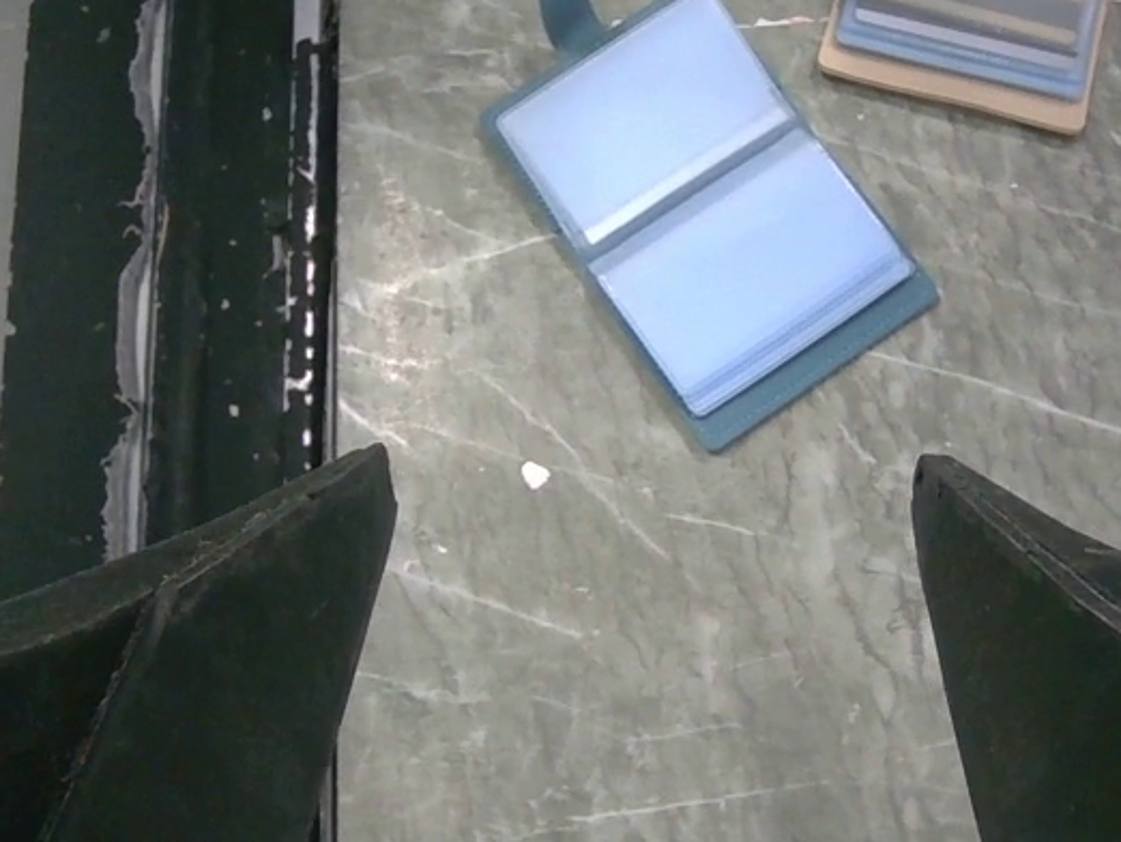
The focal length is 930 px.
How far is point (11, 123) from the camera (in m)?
0.365
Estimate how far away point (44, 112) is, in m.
0.365
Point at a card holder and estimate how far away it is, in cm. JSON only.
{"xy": [756, 278], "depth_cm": 33.7}
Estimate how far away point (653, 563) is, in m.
0.329
